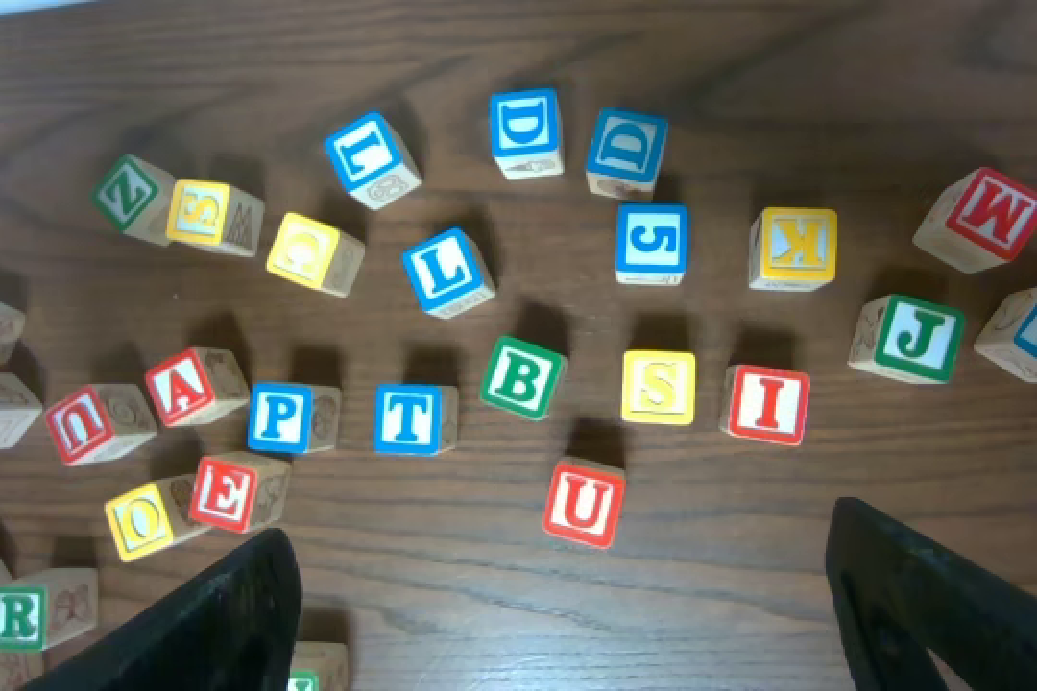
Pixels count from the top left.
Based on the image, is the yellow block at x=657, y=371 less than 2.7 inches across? yes
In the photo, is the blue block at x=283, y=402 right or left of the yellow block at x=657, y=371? left
